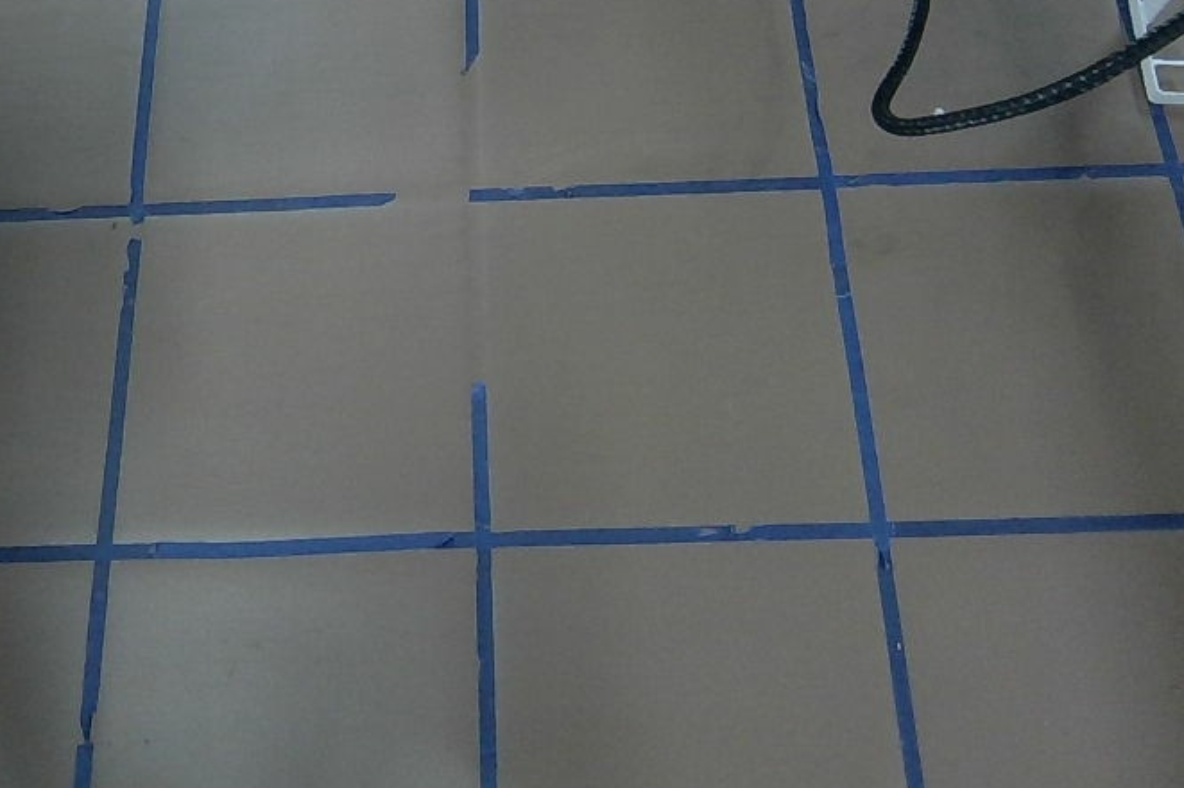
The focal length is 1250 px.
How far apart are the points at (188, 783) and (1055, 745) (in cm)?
50.4
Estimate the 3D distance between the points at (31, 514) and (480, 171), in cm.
37.8
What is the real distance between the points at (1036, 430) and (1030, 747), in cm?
19.0
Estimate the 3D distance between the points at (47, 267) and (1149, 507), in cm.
73.6
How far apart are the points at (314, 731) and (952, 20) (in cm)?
65.8
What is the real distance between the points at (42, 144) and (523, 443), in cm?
41.8
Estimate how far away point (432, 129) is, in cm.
90.8
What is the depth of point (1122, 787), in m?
0.714
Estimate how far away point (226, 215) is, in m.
0.888
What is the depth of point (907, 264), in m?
0.844
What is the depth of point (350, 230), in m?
0.879
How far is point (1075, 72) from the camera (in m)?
0.896
